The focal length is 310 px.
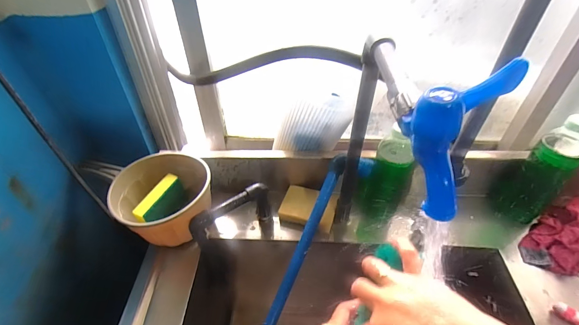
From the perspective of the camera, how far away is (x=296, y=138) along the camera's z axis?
23.29 inches

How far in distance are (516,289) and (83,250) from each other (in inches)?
30.07

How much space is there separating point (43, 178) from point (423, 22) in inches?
28.30

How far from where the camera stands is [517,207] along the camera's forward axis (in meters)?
0.614

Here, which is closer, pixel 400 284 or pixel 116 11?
pixel 400 284

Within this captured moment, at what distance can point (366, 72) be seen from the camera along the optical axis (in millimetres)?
390

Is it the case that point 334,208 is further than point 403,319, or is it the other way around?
point 334,208

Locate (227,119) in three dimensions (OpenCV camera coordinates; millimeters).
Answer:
(-147, -101, 717)

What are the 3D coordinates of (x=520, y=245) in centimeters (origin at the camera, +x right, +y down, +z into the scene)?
(39.1, 14.2, 57.4)

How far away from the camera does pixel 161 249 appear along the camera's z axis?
0.558 meters

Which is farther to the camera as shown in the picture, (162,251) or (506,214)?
(506,214)

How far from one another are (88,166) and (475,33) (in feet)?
2.442

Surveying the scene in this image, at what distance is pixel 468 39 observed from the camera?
0.565 m

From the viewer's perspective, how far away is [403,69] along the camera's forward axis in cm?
60.1

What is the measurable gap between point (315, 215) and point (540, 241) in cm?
37.3

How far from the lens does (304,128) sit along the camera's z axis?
56.4cm

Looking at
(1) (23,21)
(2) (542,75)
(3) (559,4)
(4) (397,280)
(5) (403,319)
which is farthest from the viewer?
(2) (542,75)

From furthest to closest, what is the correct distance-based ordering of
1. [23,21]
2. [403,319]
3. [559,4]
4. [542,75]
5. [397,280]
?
[542,75], [559,4], [23,21], [397,280], [403,319]

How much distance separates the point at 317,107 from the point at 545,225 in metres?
0.440

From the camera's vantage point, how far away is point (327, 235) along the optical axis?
59.8 centimetres

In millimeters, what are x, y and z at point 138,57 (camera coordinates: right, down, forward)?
(-271, -188, 535)

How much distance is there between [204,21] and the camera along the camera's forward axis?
0.560 m

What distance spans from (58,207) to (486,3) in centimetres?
82.1
